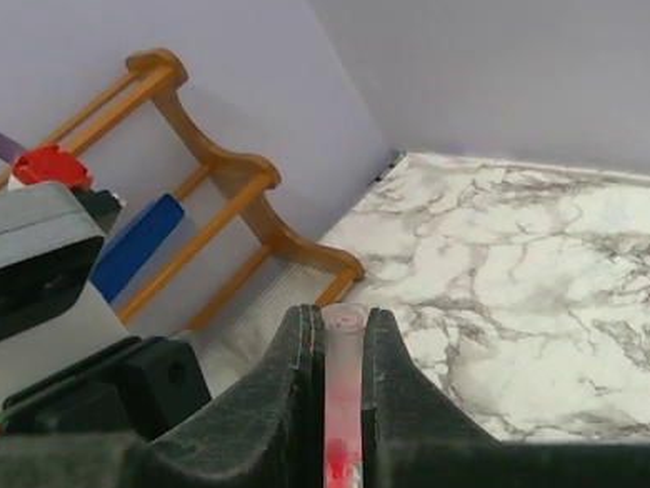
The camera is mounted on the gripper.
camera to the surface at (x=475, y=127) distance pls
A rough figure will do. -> It's roughly 78 cm from the lens.
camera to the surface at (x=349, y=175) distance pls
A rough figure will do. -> It's roughly 93 cm from the lens.
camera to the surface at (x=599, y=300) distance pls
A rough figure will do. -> It's roughly 54 cm from the lens.
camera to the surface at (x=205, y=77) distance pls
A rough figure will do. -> It's roughly 78 cm from the lens.
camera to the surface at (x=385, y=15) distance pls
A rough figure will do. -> It's roughly 75 cm from the lens.
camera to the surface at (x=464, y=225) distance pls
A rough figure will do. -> It's roughly 72 cm from the lens.
